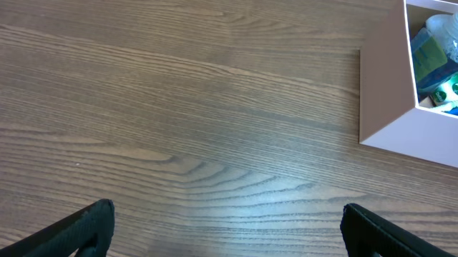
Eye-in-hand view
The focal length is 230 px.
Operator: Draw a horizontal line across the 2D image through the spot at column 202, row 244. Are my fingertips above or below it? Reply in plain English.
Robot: The fingertips appear above the spot at column 202, row 244 in the 2D image.
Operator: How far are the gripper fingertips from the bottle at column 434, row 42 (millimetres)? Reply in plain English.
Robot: 347mm away.
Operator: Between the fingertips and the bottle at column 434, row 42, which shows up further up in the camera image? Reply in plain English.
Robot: In the camera image, the bottle at column 434, row 42 appears further up.
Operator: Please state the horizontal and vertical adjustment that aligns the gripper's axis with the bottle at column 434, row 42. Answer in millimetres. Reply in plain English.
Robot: The gripper should go 253mm right and 44mm up.
